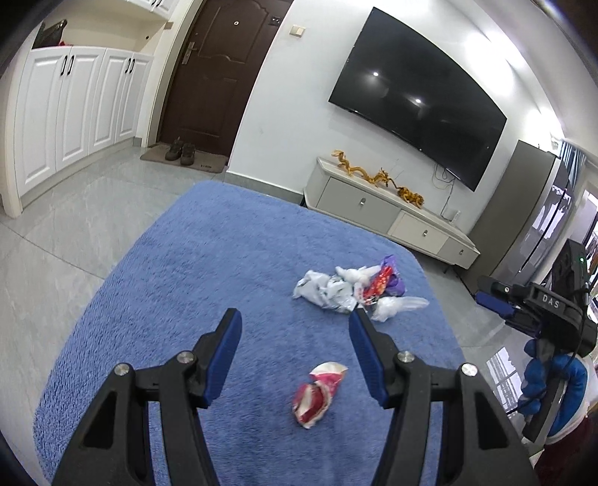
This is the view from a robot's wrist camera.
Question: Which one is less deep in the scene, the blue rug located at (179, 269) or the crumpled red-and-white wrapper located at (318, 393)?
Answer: The crumpled red-and-white wrapper

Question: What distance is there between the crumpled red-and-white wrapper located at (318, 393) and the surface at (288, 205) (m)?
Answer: 0.420m

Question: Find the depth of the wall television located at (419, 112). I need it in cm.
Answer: 126.3cm

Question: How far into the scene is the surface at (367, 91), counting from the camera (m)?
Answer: 1.198m

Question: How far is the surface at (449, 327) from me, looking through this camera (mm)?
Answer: 382mm

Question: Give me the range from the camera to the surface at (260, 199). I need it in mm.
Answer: 506mm

